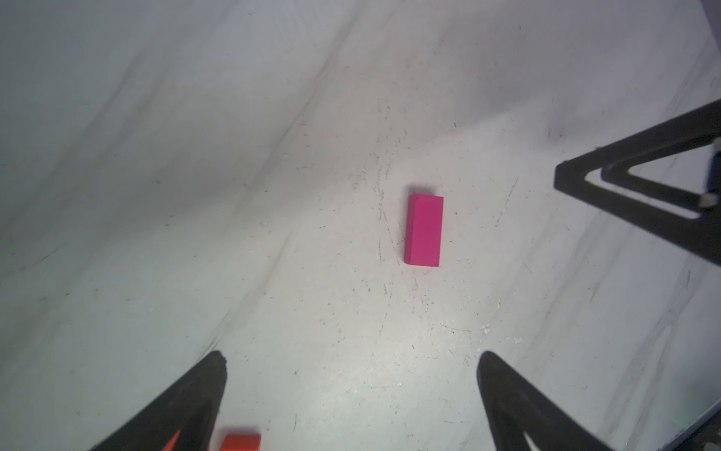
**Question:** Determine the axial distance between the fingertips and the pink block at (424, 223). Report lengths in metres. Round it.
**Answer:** Still 0.14m.

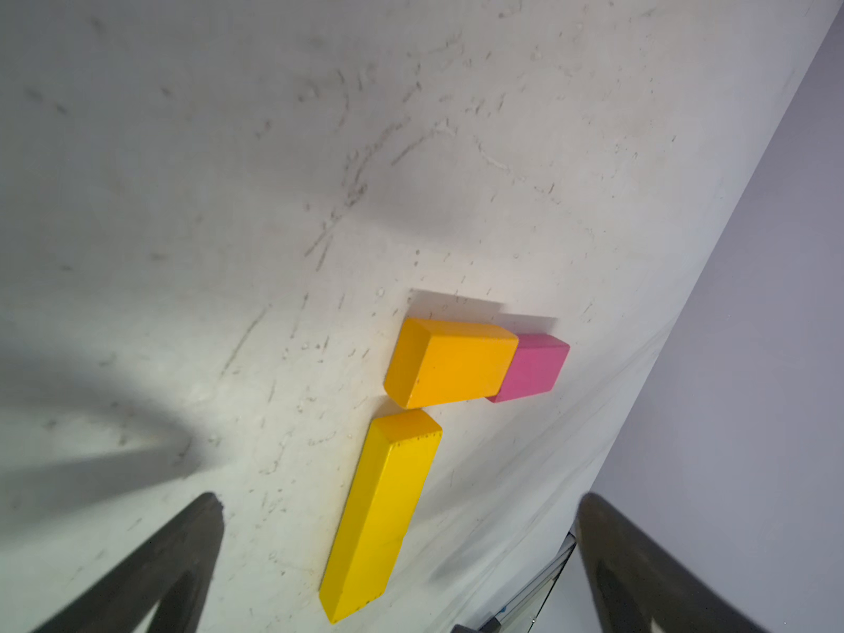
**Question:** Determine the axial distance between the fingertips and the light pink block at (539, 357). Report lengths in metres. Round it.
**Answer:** Still 0.09m.

